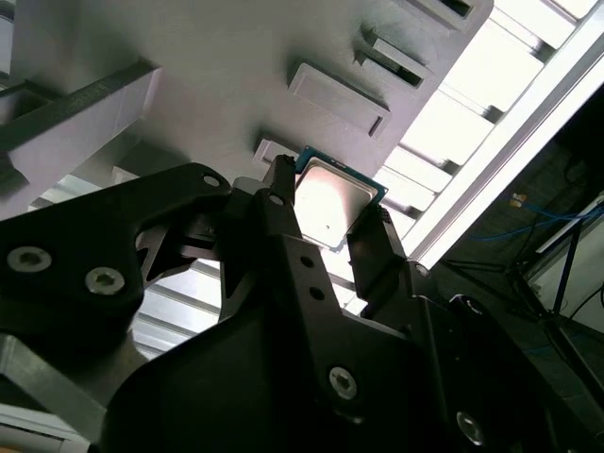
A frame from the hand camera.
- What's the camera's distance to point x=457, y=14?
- About 169 mm
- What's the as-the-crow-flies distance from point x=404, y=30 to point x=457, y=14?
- About 31 mm
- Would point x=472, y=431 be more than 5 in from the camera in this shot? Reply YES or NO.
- NO
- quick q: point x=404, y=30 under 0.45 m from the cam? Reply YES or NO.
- YES
